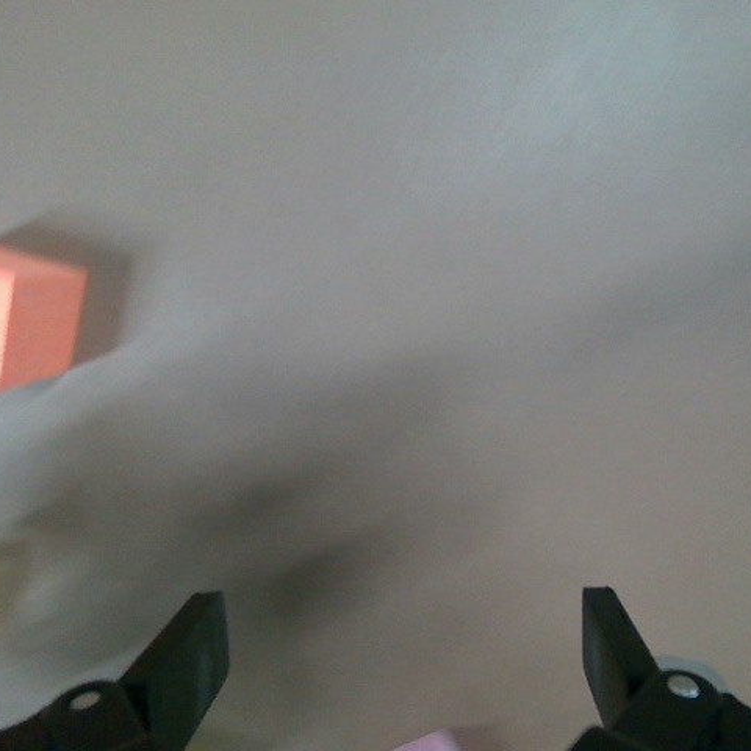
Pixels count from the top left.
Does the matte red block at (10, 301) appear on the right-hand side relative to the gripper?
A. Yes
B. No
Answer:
B
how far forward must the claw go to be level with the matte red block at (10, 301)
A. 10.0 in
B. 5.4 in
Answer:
B
